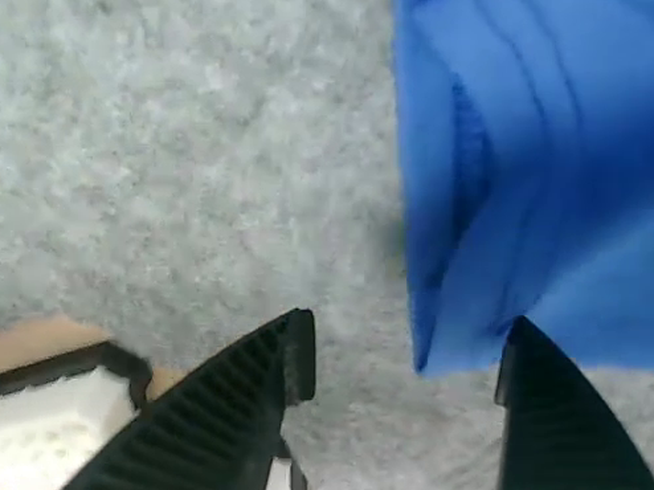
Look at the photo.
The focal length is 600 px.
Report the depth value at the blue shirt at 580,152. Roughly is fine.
0.11 m
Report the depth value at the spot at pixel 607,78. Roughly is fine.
0.10 m
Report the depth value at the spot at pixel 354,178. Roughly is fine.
0.12 m
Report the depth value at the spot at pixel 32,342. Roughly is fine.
0.18 m
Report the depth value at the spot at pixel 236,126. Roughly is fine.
0.12 m
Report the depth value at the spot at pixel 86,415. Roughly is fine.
0.16 m
